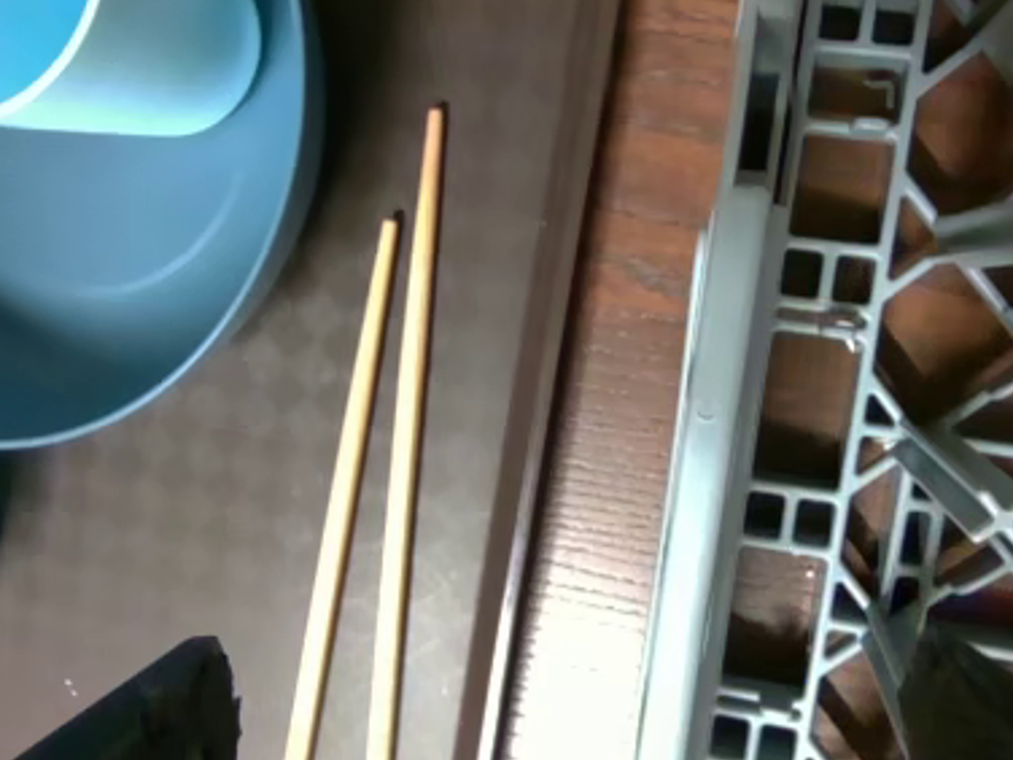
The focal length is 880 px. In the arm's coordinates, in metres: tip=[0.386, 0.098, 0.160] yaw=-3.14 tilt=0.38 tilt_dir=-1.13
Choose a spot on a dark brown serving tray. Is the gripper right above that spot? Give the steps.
Dark brown serving tray: at (165, 513)
Spot straight below the gripper: (647, 547)
Offset right in the image ≈ -0.171 m
Offset up in the image ≈ -0.025 m (measured parallel to the ground, though from here the point appears above the landing spot)
Image right, in the arm's axes = (cos(yaw), sin(yaw)) = (cos(-3.14), sin(-3.14)) = (-1.000, -0.002)
Image up, in the arm's axes = (-sin(yaw), cos(yaw)) = (0.002, -1.000)
Move = offset right × image right + offset up × image up = -0.171 × (-1.000, -0.002) + (-0.025) × (0.002, -1.000) = (0.171, 0.025) m
New position = tip + move = (0.386, 0.098) + (0.171, 0.025) = (0.557, 0.123) m
Length of the move = √(0.171² + 0.025²) = 0.173 m
Lined up (within 0.02 m)? 0.173 ≥ 0.02, so no
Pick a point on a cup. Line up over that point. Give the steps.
Cup: at (14, 17)
Spot straight below the gripper: (647, 547)
Offset right in the image ≈ -0.176 m
Offset up in the image ≈ 0.121 m
Image right, in the arm's axes = (cos(yaw), sin(yaw)) = (cos(-3.14), sin(-3.14)) = (-1.000, -0.002)
Image up, in the arm's axes = (-sin(yaw), cos(yaw)) = (0.002, -1.000)
Move = offset right × image right + offset up × image up = -0.176 × (-1.000, -0.002) + 0.121 × (0.002, -1.000) = (0.176, -0.121) m
New position = tip + move = (0.386, 0.098) + (0.176, -0.121) = (0.562, -0.023) m
Length of the move = √(0.176² + (-0.121)²) = 0.214 m
Lined up already (within 0.02 m)? 0.214 ≥ 0.02, so no
